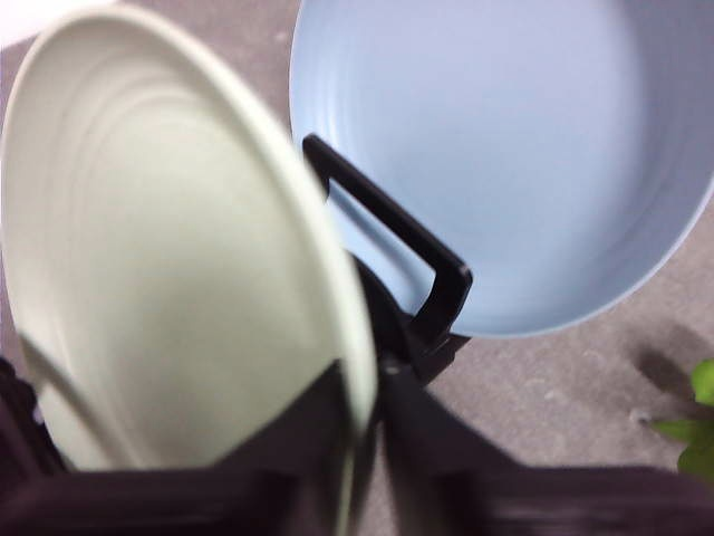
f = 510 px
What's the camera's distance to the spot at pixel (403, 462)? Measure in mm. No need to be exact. 98mm
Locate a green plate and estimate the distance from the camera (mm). (169, 245), 171mm
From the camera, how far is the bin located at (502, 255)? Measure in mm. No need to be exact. no bin in view
